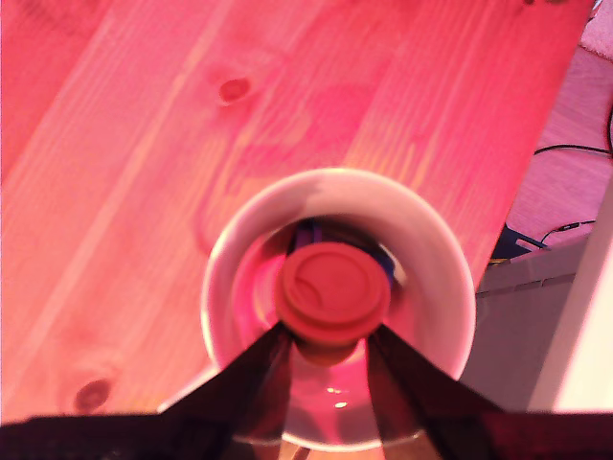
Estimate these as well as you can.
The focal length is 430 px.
The capsule located at (334, 291) vs the spot at pixel (41, 345): is the first one farther from the camera? Yes or no?
Answer: No.
How far does the spot at pixel (38, 369) sit from the capsule located at (334, 291), in metres?
Answer: 0.160 metres.
What's the depth of the spot at pixel (582, 225) in this frame, in metres?
Answer: 1.000 metres.
Not the pixel distance, the real one: how far is the spot at pixel (41, 345) from the spot at pixel (170, 188), in metres?
Answer: 0.091 metres.
